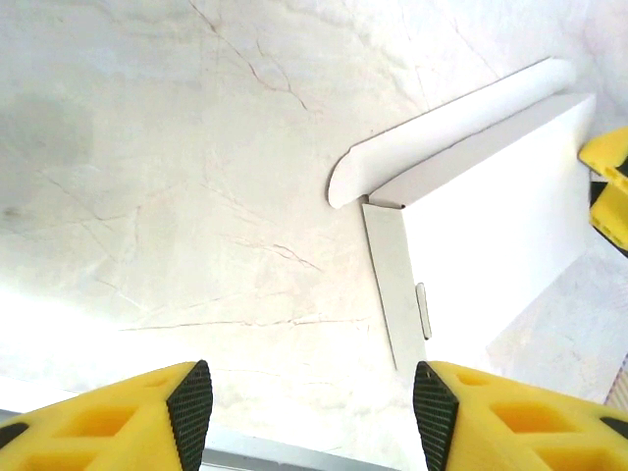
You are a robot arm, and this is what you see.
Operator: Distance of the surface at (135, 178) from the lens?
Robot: 14.6 centimetres or so.
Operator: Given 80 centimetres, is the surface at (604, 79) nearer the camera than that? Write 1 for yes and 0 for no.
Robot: 1
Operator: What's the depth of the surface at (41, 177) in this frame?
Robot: Close to 13.0 centimetres.
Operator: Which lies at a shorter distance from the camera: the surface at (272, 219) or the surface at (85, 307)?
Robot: The surface at (85, 307) is closer.
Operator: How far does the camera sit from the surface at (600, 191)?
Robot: Its depth is about 31.4 centimetres.
